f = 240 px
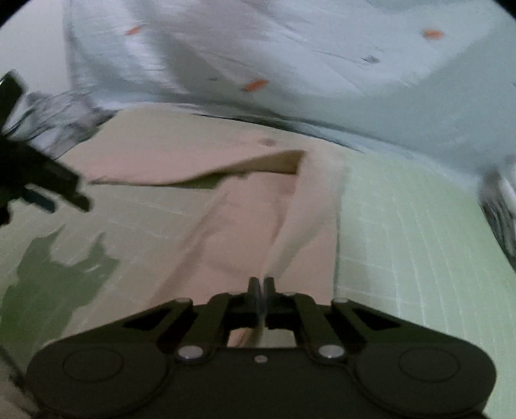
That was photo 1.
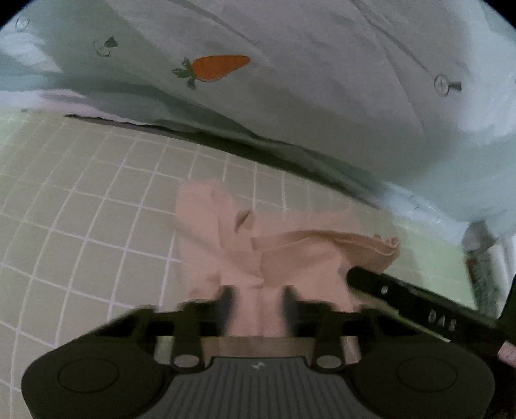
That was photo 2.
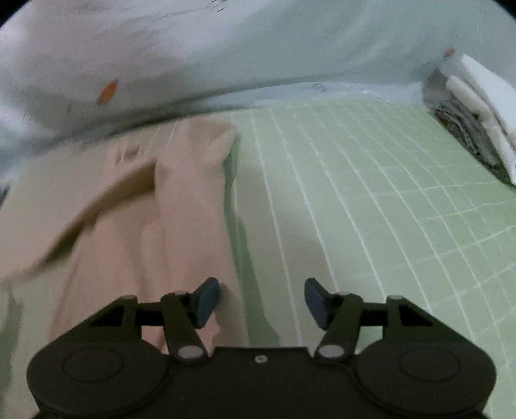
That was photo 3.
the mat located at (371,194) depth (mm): 250
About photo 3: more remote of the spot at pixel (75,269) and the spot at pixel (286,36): spot at pixel (286,36)
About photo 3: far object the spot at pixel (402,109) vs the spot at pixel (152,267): spot at pixel (402,109)
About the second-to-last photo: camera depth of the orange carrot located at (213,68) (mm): 189
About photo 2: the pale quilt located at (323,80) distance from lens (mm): 202
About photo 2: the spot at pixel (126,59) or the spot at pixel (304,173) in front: spot at pixel (126,59)
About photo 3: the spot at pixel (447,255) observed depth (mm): 184
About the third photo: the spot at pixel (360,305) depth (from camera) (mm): 81
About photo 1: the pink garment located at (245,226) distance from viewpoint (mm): 287
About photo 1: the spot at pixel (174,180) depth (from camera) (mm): 362
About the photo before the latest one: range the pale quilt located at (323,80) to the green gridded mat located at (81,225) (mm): 268
